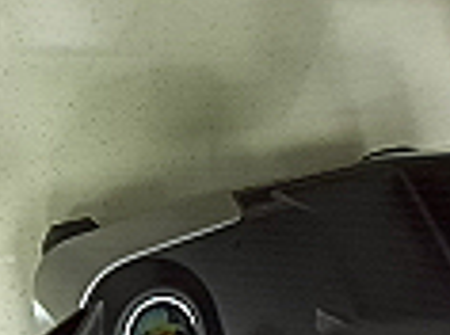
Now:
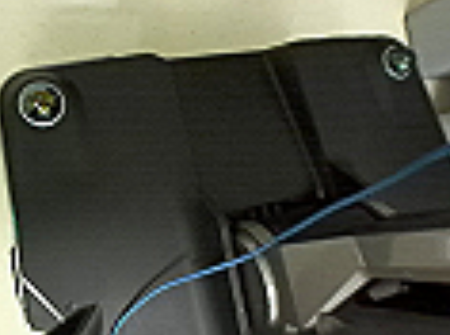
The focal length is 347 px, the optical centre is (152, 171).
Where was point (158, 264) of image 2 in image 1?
out of view
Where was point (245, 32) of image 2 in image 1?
[307, 102]
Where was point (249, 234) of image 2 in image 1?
out of view
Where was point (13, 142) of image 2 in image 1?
out of view
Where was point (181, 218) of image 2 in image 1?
out of view
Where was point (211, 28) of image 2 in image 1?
[270, 99]
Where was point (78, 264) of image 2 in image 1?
out of view
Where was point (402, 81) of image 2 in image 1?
out of view
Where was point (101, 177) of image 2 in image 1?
out of view
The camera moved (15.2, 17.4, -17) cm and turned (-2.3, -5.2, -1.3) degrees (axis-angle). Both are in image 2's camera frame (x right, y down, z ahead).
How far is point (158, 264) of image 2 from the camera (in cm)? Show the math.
Match in image 1: out of view, so can't triangulate
Depth ≈ 39.4 cm
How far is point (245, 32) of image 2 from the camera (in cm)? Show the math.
Match in image 1: (307, 102)
Lens distortion: small
Corrected for the turn = (307, 102) rotated by (2.3, 5.2, 1.3) degrees = (350, 88)
Parallax in x = 350 − 245 = 105 px
Pixels from centre = 350 − 152 = 198 px
Depth = (focal length × move right − pixels from centre × move ahead) ÷ parallax = (347 × 15.2 − 198 × (-17)) ÷ 105 = (5274.4 − (-3366)) ÷ 105 = 8640.4 ÷ 105 = 82.3 cm
